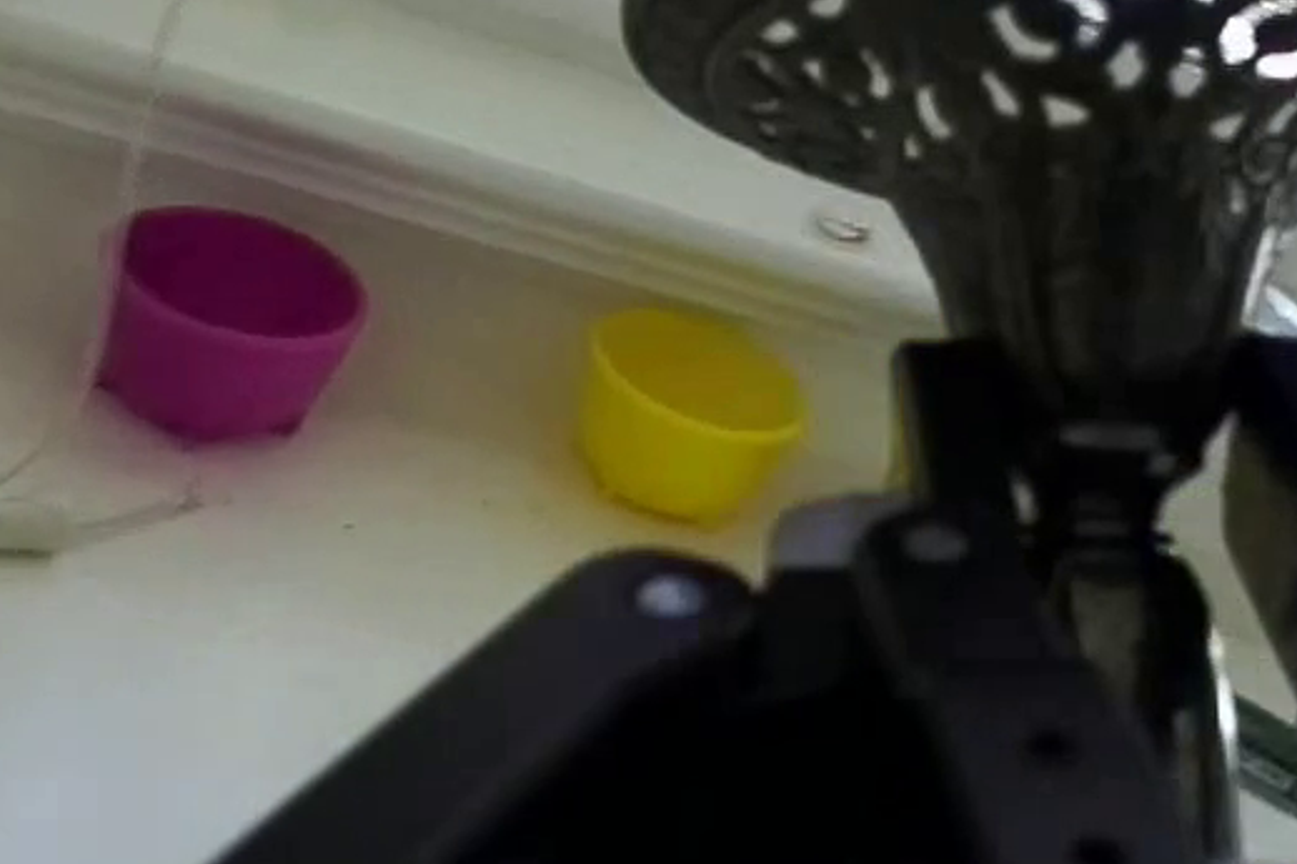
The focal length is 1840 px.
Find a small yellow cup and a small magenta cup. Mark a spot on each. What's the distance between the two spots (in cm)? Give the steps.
Small yellow cup: pixel (677, 437), depth ≈ 44.8 cm
Small magenta cup: pixel (219, 361), depth ≈ 40.1 cm
Gap in the image plane ≈ 9.9 cm
Depth gap = 44.8 − 40.1 = 4.7 cm
Total distance = √(gap in the image plane² + depth gap²) = √(9.9² + 4.7²) = 11.0 cm
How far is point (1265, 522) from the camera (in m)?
0.15
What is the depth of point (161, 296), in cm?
43.3
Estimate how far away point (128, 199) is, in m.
0.46
